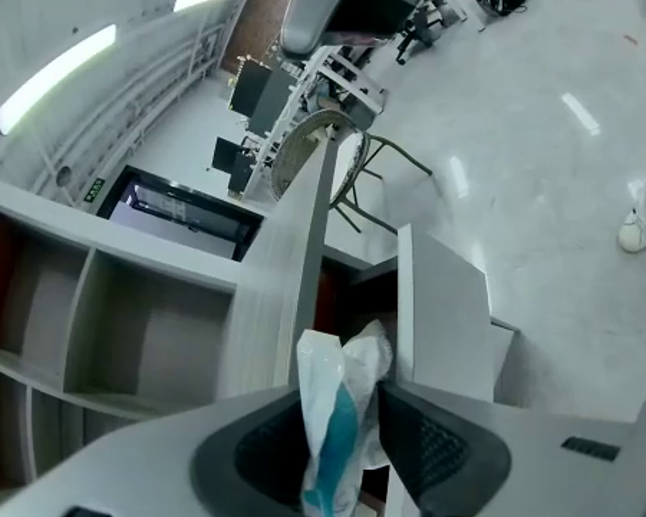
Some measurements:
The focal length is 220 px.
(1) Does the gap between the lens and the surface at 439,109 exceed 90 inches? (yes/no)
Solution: no
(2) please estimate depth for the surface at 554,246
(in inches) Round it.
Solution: 18 inches from the camera.
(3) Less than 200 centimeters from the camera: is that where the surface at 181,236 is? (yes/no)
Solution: no
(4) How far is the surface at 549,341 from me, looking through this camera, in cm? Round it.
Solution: I'd say 41 centimeters.
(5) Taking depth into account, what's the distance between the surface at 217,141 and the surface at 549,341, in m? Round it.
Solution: Roughly 3.45 meters in a straight line.
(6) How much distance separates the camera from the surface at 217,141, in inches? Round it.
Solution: Looks like 101 inches.
